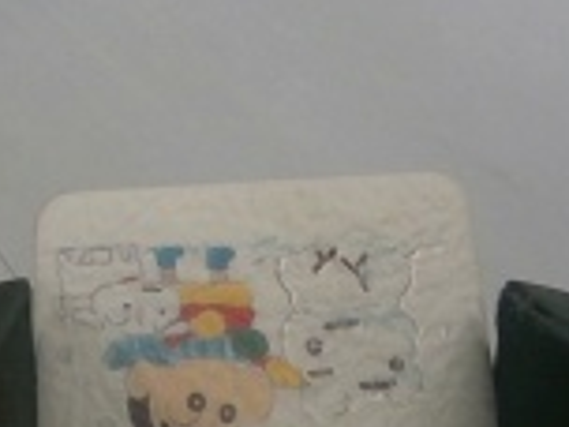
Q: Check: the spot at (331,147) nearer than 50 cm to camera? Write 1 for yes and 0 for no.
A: 1
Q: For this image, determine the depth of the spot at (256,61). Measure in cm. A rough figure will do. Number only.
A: 24
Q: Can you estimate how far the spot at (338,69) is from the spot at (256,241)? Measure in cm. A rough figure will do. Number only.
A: 15
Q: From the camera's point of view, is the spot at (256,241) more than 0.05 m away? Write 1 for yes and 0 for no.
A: 1
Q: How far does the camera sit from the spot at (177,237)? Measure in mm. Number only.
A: 93
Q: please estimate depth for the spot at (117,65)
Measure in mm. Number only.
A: 241
